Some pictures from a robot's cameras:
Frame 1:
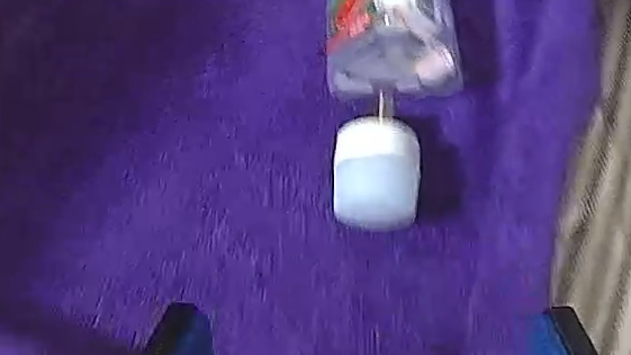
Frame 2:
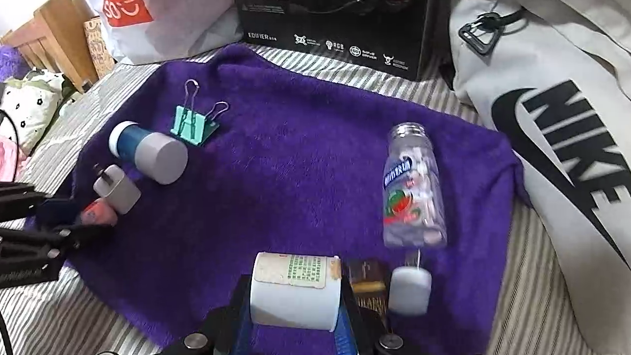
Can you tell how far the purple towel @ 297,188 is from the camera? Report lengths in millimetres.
210 millimeters
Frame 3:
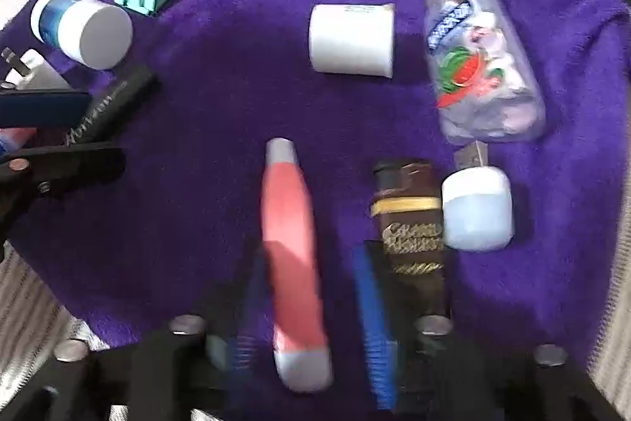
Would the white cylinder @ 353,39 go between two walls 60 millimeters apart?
Yes
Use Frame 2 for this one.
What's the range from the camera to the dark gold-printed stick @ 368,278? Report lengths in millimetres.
162 millimeters
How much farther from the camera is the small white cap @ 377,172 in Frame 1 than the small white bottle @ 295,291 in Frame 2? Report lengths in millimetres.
79 millimeters
